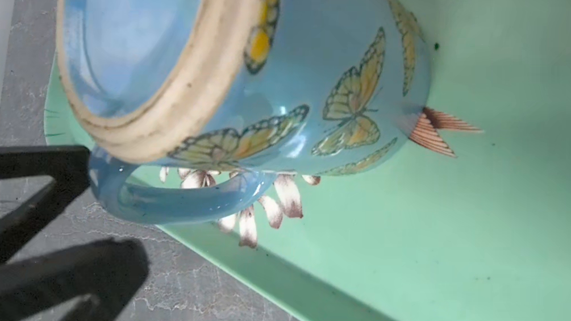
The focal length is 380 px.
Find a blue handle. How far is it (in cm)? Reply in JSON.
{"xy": [240, 192], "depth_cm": 17.4}
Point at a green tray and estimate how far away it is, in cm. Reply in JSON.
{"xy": [536, 261], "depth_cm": 14.1}
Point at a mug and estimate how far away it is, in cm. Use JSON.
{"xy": [244, 55], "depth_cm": 8.0}
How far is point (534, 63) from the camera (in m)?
0.146
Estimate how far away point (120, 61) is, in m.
0.095
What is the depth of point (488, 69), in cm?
15.5
